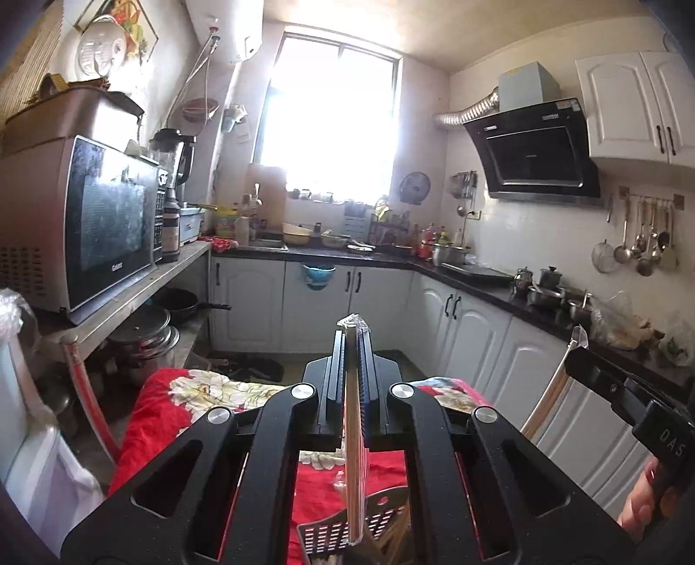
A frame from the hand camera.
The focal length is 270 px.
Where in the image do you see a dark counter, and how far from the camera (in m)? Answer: (x=496, y=295), 1.1 m
